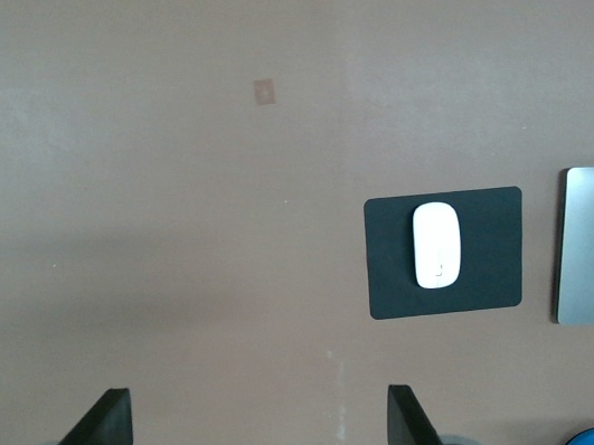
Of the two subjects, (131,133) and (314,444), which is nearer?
(131,133)

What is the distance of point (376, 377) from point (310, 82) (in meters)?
0.40

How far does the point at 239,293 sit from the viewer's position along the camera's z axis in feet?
1.86

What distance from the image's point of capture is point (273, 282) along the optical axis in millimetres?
566

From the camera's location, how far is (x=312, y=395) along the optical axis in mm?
591

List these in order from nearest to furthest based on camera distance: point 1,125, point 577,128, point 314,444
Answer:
point 1,125, point 577,128, point 314,444

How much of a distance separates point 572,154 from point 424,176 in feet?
0.63

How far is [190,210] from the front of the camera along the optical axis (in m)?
0.55

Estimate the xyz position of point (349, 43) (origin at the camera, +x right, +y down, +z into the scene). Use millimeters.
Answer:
(63, -217, 528)

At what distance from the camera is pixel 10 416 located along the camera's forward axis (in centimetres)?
57.6

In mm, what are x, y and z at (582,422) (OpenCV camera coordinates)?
(407, 286, 617)

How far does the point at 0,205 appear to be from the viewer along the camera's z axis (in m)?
0.54

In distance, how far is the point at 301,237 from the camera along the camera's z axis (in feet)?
1.84

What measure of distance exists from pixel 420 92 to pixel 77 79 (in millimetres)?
418

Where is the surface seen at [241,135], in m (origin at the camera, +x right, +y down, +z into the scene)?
(-0.070, -0.107, 0.538)

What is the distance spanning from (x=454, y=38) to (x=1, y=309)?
672 mm

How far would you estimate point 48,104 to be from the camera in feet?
1.71

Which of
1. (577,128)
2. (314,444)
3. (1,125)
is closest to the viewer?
(1,125)

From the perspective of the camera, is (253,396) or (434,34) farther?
(253,396)

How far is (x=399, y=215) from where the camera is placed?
22.12 inches

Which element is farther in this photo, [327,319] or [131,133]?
[327,319]

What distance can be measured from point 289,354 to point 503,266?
12.20 inches

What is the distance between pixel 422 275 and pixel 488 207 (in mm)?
124
